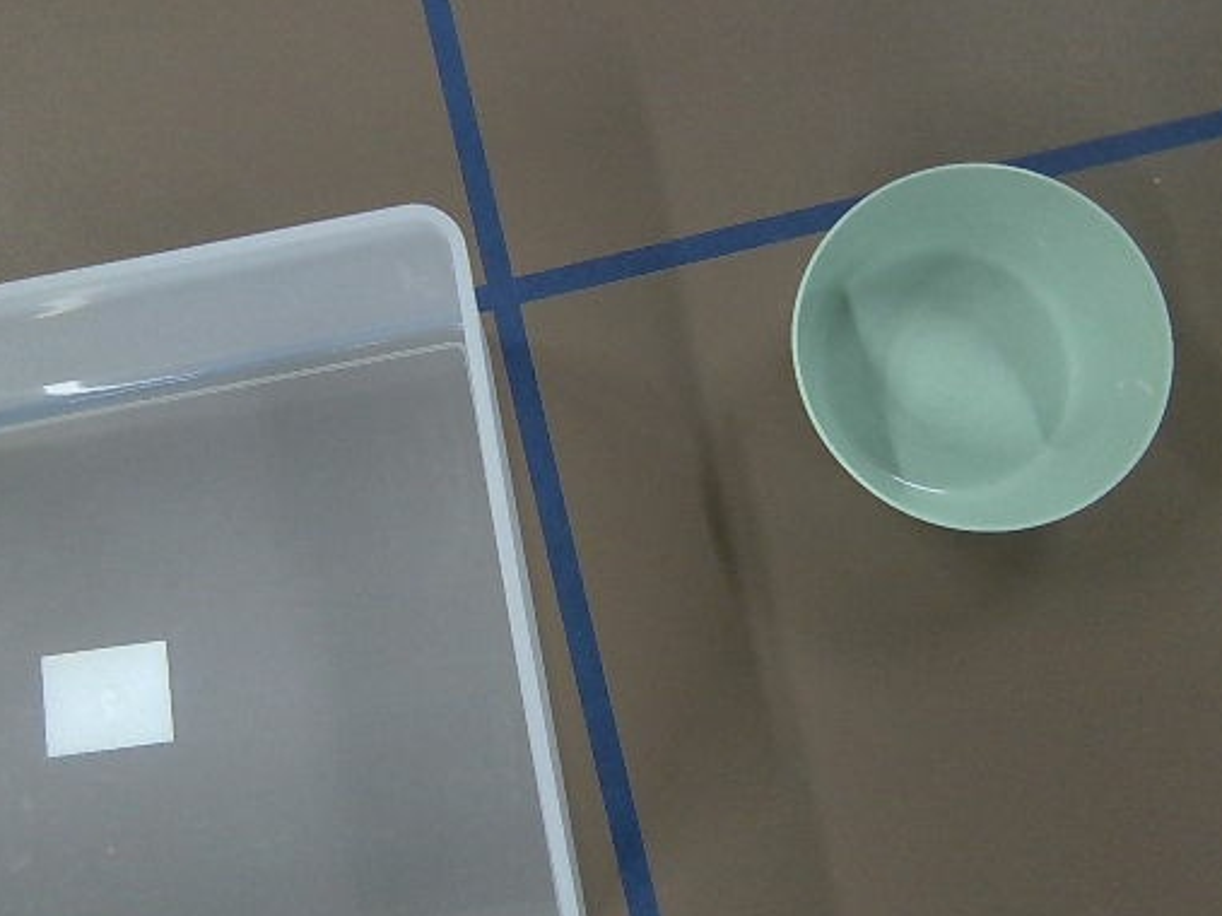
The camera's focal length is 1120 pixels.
| the bowl width (real) (cm) | 12 |
| the empty box depth estimate (cm) | 31 |
| the bowl at pixel (x=987, y=348) → the empty box at pixel (x=471, y=324) length (cm) | 20 |
| the bowl depth from viewpoint (cm) | 40 |
